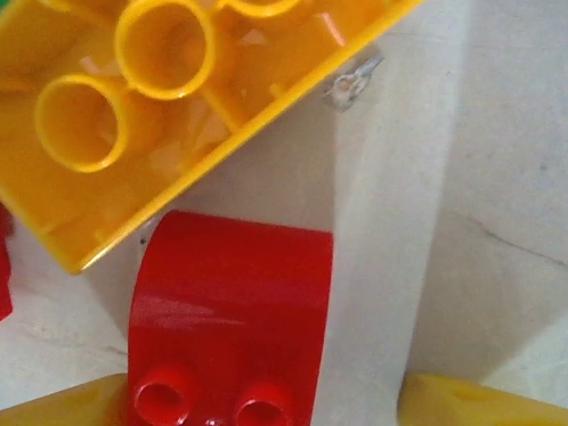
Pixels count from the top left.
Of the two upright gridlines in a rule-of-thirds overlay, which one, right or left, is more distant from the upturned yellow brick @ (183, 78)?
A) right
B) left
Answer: A
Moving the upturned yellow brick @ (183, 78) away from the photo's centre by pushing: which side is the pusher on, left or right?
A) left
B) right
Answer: B
